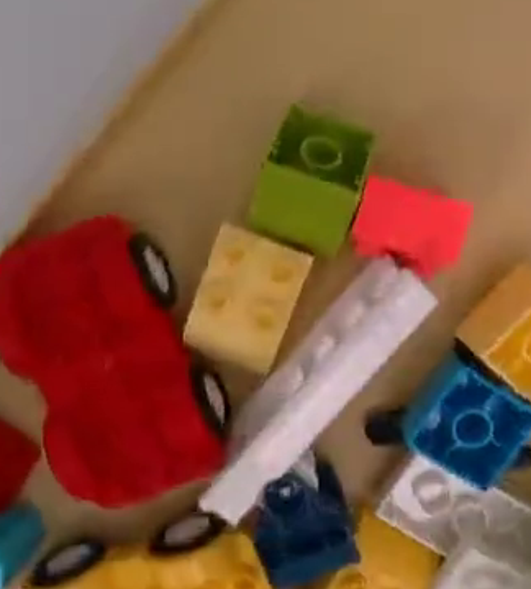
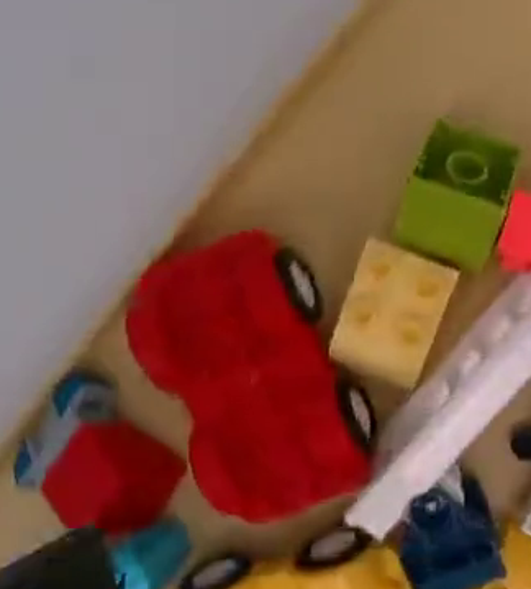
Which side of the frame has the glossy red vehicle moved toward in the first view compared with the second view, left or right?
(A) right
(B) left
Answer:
(B)
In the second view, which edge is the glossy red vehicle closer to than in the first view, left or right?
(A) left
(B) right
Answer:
(B)
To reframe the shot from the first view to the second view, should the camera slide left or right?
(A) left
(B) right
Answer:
(A)
